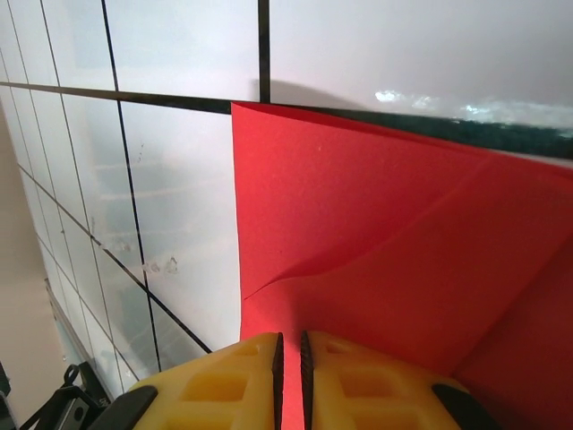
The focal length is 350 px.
the point at (321, 291) depth value (m) ... 0.08
the point at (447, 310) camera range (m) ... 0.06
point-to-point distance the point at (43, 314)–the point at (447, 310) (m) ... 0.70
the point at (277, 300) depth estimate (m) ... 0.10
the point at (245, 25) z-depth (m) ... 0.08
the point at (346, 14) camera depth (m) ... 0.06
depth reading for the point at (43, 314) (m) ... 0.59
Euclidean the point at (160, 344)–the point at (321, 291) (m) ... 0.15
